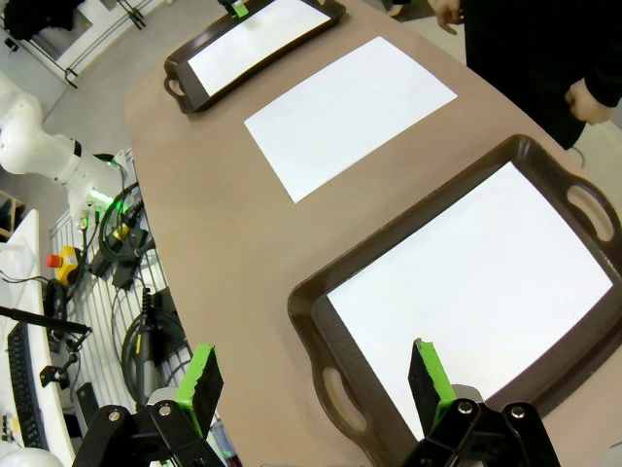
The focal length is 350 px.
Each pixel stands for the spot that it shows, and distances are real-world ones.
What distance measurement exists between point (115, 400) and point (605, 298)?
3.042ft

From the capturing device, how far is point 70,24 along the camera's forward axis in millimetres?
2804

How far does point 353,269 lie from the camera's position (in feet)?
1.399

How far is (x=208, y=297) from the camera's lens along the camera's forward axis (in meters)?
0.499

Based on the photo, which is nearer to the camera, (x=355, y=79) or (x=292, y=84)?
(x=355, y=79)

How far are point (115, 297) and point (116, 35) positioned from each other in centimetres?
414.1

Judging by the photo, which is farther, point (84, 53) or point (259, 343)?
point (84, 53)

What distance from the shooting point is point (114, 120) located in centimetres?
251.5

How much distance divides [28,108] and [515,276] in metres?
0.961

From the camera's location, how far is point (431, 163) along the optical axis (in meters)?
0.453

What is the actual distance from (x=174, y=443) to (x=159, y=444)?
0.012 meters

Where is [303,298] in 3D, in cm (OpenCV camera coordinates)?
(-1.1, 6.6, 42.5)

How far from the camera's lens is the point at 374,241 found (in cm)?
41.6

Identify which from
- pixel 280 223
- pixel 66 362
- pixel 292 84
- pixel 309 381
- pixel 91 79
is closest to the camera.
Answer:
pixel 309 381

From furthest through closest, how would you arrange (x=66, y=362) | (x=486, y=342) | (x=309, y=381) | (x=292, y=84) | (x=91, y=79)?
(x=91, y=79) → (x=66, y=362) → (x=292, y=84) → (x=309, y=381) → (x=486, y=342)

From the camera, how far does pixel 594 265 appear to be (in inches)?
12.91

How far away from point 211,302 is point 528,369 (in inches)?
16.82

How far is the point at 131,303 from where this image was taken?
28.70 inches

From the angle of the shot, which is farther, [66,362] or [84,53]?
[84,53]

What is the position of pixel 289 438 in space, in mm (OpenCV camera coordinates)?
(-30, 242, 393)

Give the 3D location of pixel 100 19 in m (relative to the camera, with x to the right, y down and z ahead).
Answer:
(-2.528, -2.664, 3.018)

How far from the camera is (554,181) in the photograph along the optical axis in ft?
1.221

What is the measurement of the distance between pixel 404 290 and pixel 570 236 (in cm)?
22.5
